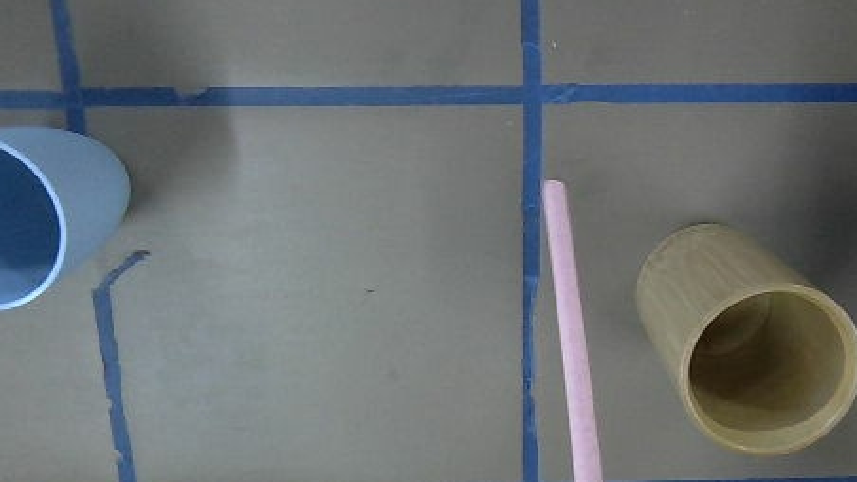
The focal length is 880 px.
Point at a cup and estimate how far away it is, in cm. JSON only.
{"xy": [23, 202], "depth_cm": 46.6}
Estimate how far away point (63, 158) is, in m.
0.41
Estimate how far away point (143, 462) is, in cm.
53.1
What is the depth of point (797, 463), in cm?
54.6
